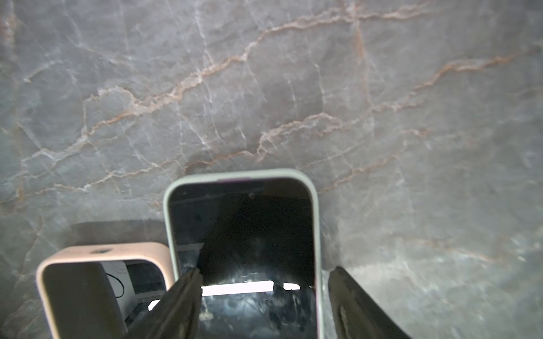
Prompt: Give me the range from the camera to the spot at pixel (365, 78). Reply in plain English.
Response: It's 8.6 cm away.

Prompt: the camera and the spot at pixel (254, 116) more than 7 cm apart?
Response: yes

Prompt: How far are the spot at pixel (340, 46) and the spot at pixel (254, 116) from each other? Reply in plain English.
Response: About 4.8 cm, straight-line.

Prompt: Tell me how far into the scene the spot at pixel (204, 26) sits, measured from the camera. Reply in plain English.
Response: About 8.8 cm.

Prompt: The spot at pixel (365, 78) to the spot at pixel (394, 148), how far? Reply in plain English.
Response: ~3.3 cm

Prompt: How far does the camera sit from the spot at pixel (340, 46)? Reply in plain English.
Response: The camera is 8.5 cm from the spot at pixel (340, 46).

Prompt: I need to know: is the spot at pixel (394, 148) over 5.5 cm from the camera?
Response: yes

